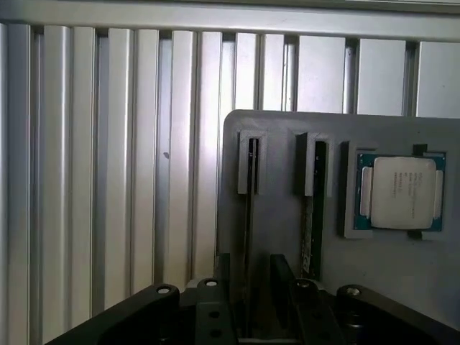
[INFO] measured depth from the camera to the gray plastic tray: 18.0 centimetres
